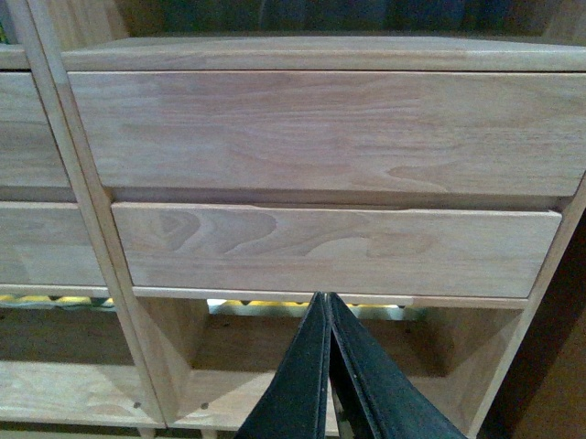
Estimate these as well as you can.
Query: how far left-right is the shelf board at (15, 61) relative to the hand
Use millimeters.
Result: Left 289mm.
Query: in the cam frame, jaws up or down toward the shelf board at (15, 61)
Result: Up.
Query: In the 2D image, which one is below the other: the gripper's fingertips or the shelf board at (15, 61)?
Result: The gripper's fingertips.
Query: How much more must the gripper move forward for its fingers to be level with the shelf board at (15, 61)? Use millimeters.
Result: 320mm.
